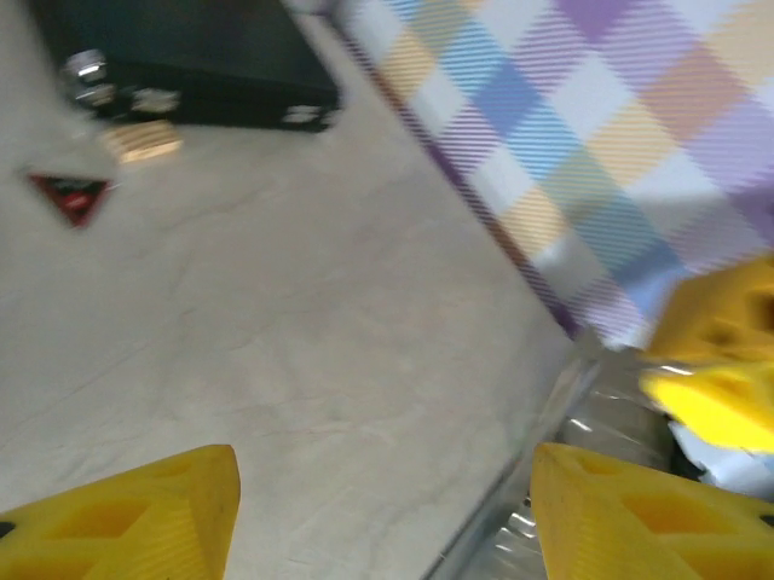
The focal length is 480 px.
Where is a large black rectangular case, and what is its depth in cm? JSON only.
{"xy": [182, 61], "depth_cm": 43.6}
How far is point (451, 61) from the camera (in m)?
0.774
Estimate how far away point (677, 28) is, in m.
0.584
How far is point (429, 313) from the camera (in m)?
0.551
